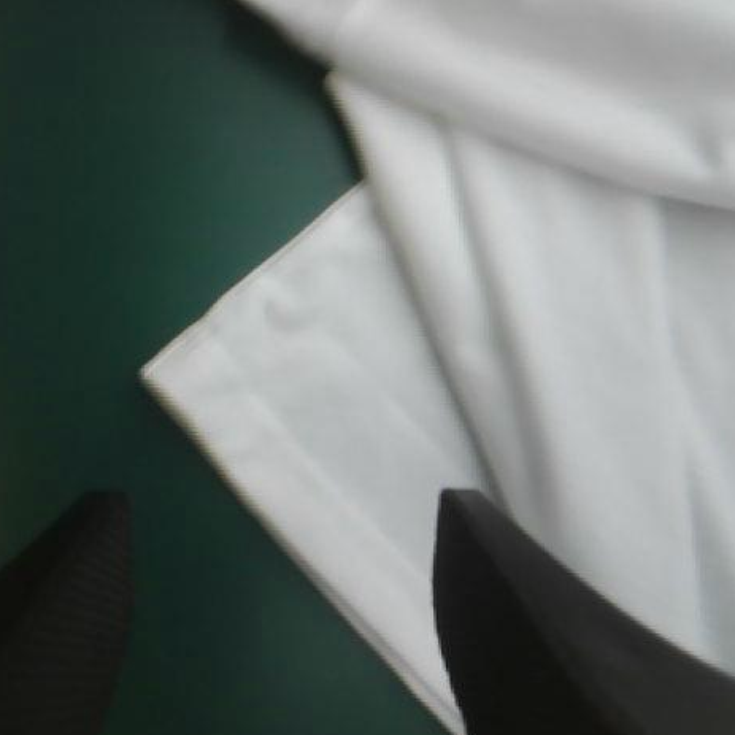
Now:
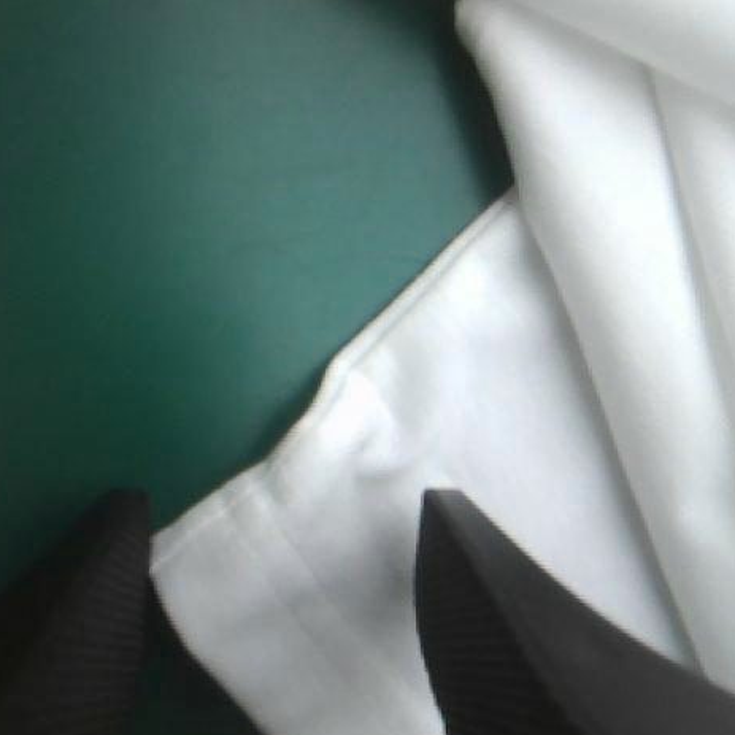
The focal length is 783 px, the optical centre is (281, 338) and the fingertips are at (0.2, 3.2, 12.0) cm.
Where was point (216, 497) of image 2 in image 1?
[180, 337]
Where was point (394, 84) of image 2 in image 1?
[292, 121]
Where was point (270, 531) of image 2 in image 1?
[216, 348]
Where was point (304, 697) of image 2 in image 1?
[237, 442]
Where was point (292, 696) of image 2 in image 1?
[230, 439]
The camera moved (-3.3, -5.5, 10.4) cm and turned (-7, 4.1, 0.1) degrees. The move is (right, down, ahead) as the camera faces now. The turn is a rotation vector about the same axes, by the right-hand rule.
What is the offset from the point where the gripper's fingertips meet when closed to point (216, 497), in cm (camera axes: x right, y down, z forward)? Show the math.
Match in image 1: (180, 337)
Lens distortion: small
With the camera's turn undone = (180, 337) rotated by (7, -4.1, -0.1) degrees = (121, 240)
Parallax in y = 240 - 497 = -257 px
Pixels from centre = 240 - 338 = -98 px
Depth = (focal length × move down - pixels from centre × move ahead) / parallax = (783 × (-5.5) - (-98) × 10.4) / (-257) = (-4306.5 - (-1019.2)) / (-257) = -3287.3 / (-257) = 12.8 cm
Right of the camera = (x - centre x) × depth / focal length = (216 - 281) × 12.8 / 783 = -1.1 cm
Down from the camera = (y - centre y) × depth / focal length = (497 - 338) × 12.8 / 783 = 2.6 cm
From the fingertips = (right, down, depth) - fingertips = (-1.1, 2.6, 12.8) - (0.2, 3.2, 12.0) = (-1.3, -0.6, 0.8) cm
Between the fingers? maybe
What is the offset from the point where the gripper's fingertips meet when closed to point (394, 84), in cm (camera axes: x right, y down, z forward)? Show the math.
Match in image 1: (292, 121)
Lens distortion: small
With the camera's turn undone = (292, 121) rotated by (7, -4.1, -0.1) degrees = (235, 13)
Parallax in x = 235 - 394 = -159 px
Pixels from centre = 235 - 281 = -46 px
Depth = (focal length × move right - pixels from centre × move ahead) / parallax = (783 × (-3.3) - (-46) × 10.4) / (-159) = (-2583.9 - (-478.4)) / (-159) = -2105.5 / (-159) = 13.2 cm
Right of the camera = (x - centre x) × depth / focal length = (394 - 281) × 13.2 / 783 = 1.9 cm
Down from the camera = (y - centre y) × depth / focal length = (84 - 338) × 13.2 / 783 = -4.3 cm
From the fingertips = (right, down, depth) - fingertips = (1.9, -4.3, 13.2) - (0.2, 3.2, 12.0) = (1.7, -7.5, 1.2) cm
Between the fingers? no
